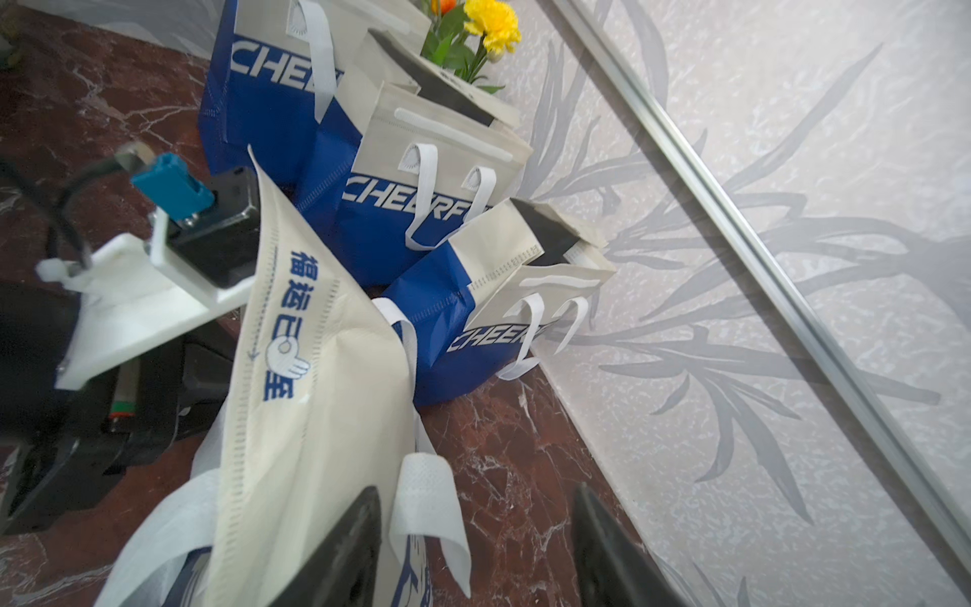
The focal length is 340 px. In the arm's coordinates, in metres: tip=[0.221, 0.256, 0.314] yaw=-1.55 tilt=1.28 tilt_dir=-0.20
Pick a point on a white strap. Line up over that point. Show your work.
White strap: pixel (531, 300)
Going straight down, the gripper lands at: (434, 517)
Error right in the picture ≈ 0.119 m
Error up in the picture ≈ 0.198 m
Picture right, in the arm's axes = (cos(yaw), sin(yaw)) = (cos(-1.55), sin(-1.55)) = (0.021, -1.000)
Picture up, in the arm's axes = (-sin(yaw), cos(yaw)) = (1.000, 0.021)
Move = error right · picture right + error up · picture up = 0.119 · (0.021, -1.000) + 0.198 · (1.000, 0.021) = (0.200, -0.115) m
Goal = tip + move = (0.221, 0.256) + (0.200, -0.115) = (0.421, 0.141) m
Distance to move = √(0.200² + (-0.115)²) = 0.231 m
Lined up to begin with (within 0.02 m)? 0.231 ≥ 0.02, so no
